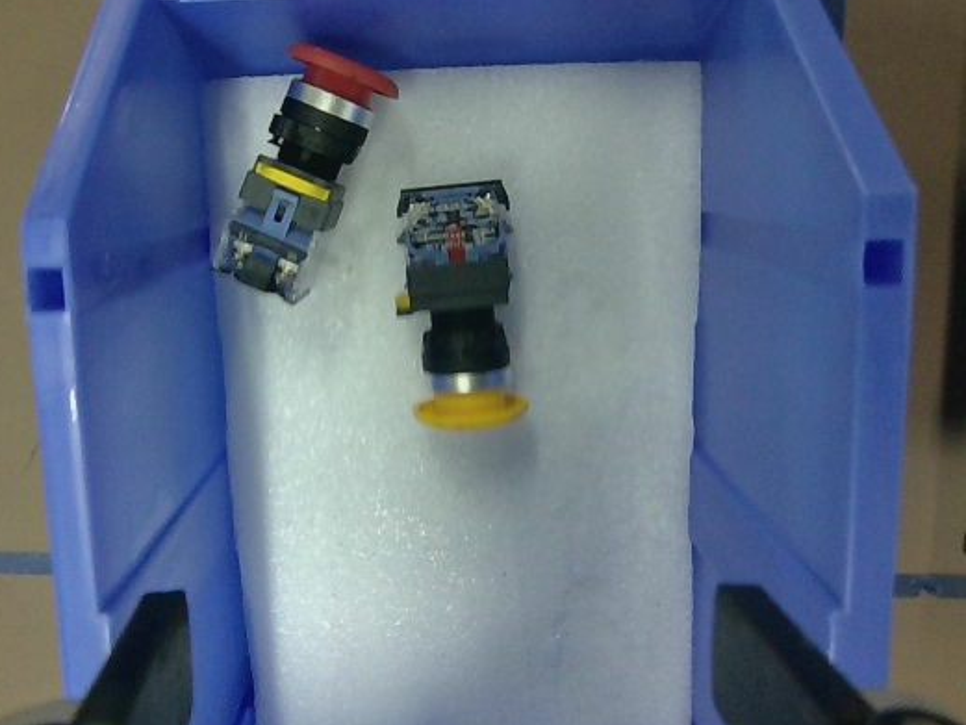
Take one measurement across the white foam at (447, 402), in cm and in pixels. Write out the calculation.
Actual span ≈ 17.0 cm
Endpoints: (228, 402), (690, 402)
Span in pixels = 690 - 228 = 462 px
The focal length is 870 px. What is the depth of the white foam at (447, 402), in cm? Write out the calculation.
Depth = focal length × actual span / span in pixels = 870 × 17.0 / 462 = 32.0 cm
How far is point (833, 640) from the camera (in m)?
0.21
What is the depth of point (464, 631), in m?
0.33
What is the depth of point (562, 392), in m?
0.32
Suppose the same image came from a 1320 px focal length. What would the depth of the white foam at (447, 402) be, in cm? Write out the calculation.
Depth = focal length × actual span / span in pixels = 1320 × 17.0 / 462 = 48.6 cm
